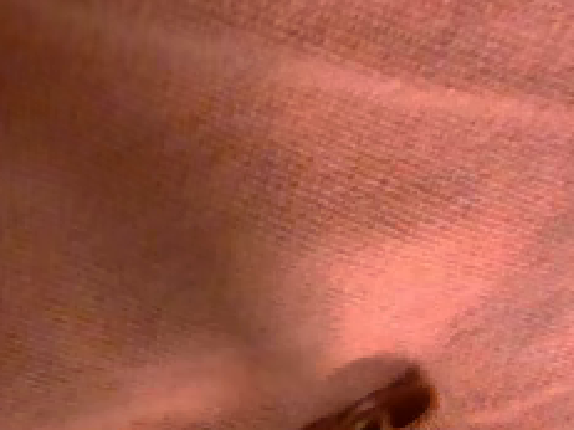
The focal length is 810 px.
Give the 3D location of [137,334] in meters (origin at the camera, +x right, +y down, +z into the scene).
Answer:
(-0.016, 0.013, 0.084)

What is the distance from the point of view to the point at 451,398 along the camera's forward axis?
10.0cm

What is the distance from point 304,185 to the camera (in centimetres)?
7.7

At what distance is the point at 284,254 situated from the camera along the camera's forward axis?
0.08 meters

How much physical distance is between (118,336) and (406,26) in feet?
0.14

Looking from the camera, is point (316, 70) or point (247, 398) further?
point (247, 398)

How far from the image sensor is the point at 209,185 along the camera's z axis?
7.7 cm

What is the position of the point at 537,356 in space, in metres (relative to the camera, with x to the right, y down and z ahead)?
(0.028, 0.016, 0.097)

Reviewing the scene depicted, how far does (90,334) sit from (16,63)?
30mm

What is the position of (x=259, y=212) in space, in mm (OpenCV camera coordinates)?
(-3, 0, 78)

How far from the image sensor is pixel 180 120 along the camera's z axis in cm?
7.3

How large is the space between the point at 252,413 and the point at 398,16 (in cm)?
4.9

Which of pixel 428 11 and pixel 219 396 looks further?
pixel 219 396

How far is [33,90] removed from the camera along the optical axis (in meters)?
0.07

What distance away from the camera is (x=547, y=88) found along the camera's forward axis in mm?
75

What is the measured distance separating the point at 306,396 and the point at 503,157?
0.04 meters

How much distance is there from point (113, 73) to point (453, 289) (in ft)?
0.14

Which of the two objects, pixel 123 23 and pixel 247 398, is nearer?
pixel 123 23

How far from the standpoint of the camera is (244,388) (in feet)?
0.30

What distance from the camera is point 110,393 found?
8.8 cm

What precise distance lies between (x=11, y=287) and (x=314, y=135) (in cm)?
3.5
